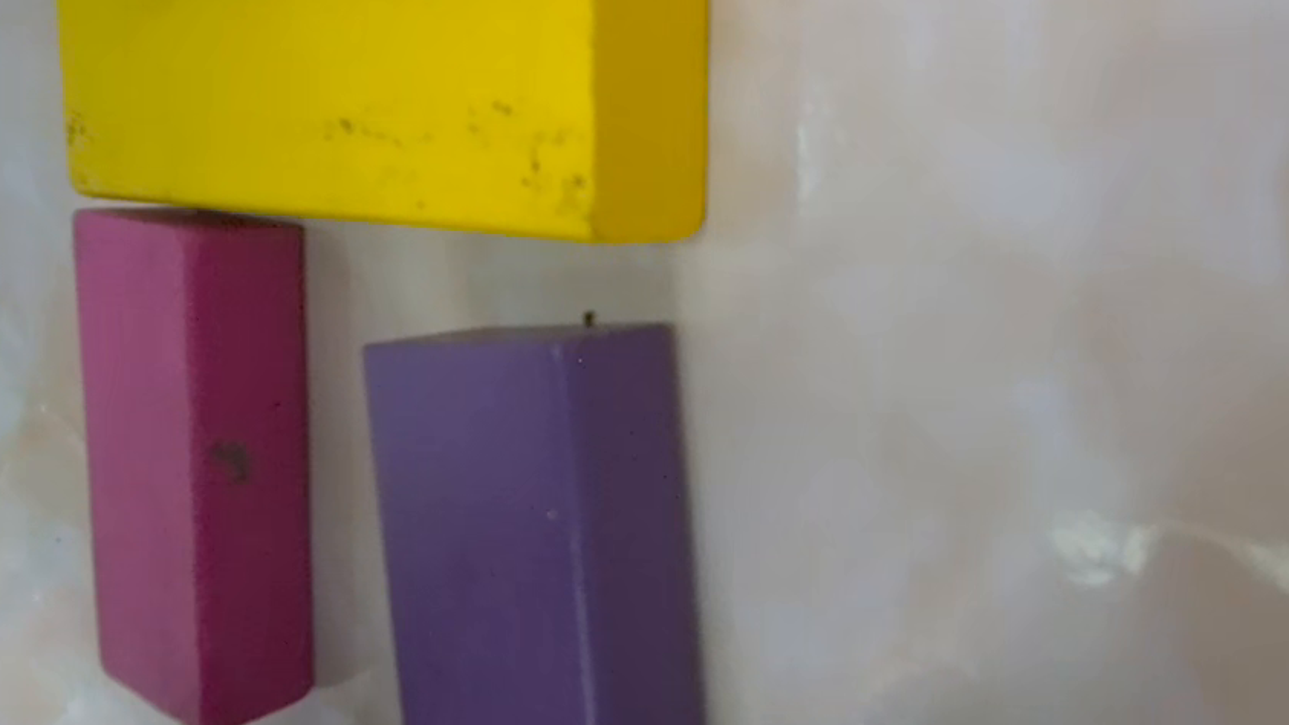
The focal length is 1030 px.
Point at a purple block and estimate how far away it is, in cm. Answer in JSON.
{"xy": [528, 433], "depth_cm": 8.8}
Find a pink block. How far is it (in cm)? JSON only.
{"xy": [182, 280], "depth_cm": 12.1}
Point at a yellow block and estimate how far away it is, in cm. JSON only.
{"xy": [427, 45], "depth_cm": 9.3}
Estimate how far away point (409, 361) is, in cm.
9.5
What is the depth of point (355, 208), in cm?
10.2
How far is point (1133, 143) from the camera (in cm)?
7.6
